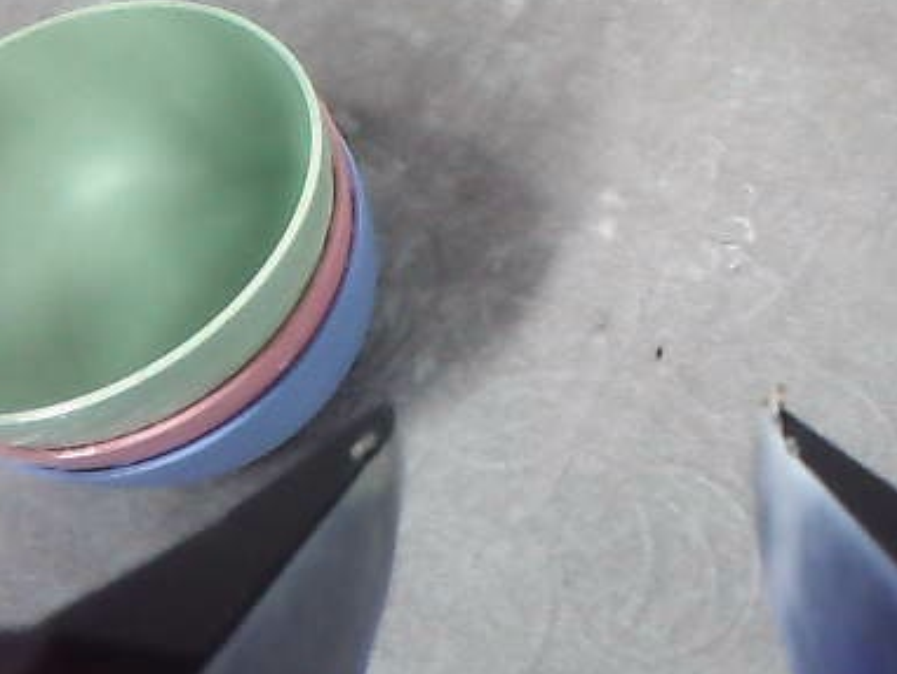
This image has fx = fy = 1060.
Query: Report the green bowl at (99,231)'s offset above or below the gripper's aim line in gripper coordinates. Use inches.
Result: down by 2.9
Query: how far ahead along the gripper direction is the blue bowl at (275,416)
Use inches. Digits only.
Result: 6.5
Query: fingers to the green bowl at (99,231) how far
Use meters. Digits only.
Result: 0.324
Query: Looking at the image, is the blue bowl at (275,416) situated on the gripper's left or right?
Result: left
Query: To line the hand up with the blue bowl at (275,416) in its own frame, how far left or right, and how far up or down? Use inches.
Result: left by 3.6 and down by 3.9
